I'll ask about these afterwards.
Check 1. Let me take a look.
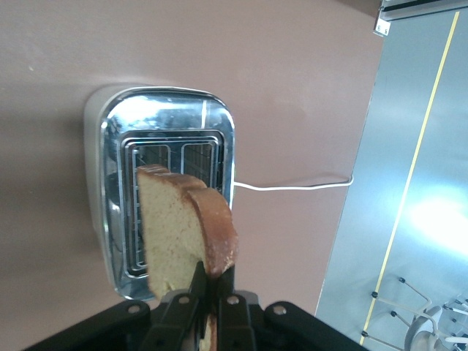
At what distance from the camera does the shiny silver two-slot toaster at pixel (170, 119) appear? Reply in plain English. I'd estimate 29.3 centimetres.
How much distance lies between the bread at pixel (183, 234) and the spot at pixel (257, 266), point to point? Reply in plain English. Close to 56.4 centimetres.
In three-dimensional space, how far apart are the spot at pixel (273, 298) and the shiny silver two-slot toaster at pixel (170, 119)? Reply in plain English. ~63.6 centimetres
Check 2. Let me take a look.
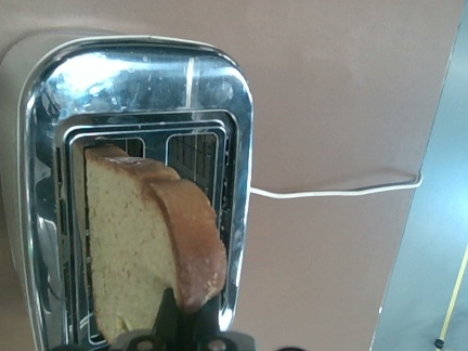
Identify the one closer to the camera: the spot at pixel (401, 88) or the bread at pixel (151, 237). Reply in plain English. The bread at pixel (151, 237) is closest.
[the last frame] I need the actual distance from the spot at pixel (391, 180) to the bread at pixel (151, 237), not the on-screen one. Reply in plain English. They're about 62.9 centimetres apart.
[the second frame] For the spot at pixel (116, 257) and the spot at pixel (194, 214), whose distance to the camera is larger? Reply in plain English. The spot at pixel (116, 257).
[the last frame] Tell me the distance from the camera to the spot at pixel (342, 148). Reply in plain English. 62.7 centimetres, roughly.
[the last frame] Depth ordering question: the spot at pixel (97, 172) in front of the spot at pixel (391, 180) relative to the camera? Yes
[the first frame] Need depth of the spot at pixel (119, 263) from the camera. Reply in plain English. I'd say 30.9 centimetres.
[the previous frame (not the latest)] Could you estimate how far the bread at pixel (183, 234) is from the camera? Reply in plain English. That's 16.8 centimetres.
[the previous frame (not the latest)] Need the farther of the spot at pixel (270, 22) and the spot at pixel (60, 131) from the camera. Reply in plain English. The spot at pixel (270, 22), it's more distant.
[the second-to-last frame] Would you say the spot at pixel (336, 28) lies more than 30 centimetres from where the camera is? Yes
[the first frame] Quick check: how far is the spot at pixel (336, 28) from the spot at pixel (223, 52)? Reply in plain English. approx 29.0 centimetres
